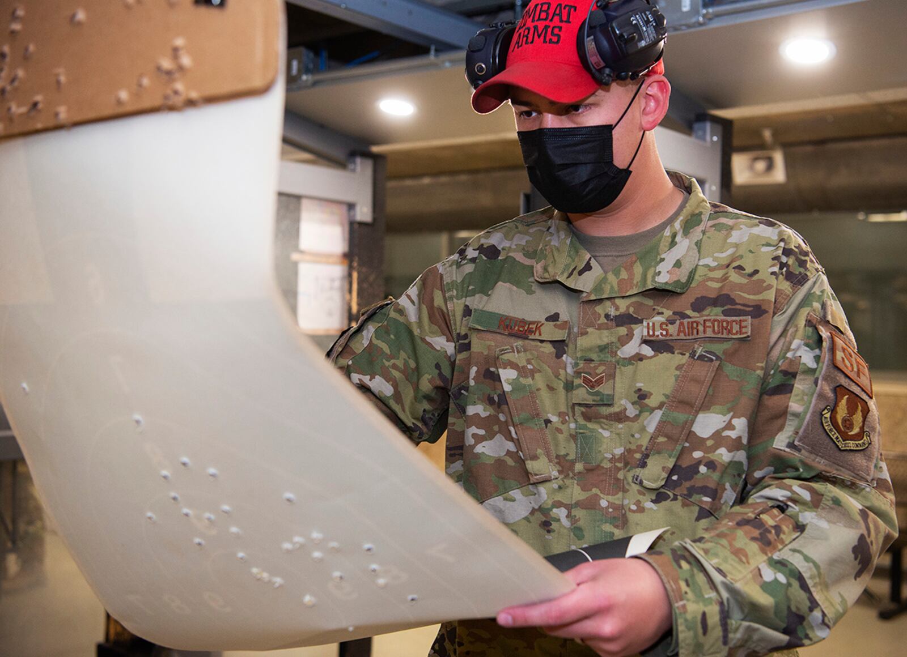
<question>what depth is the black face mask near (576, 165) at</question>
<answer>About 152.7 centimeters</answer>
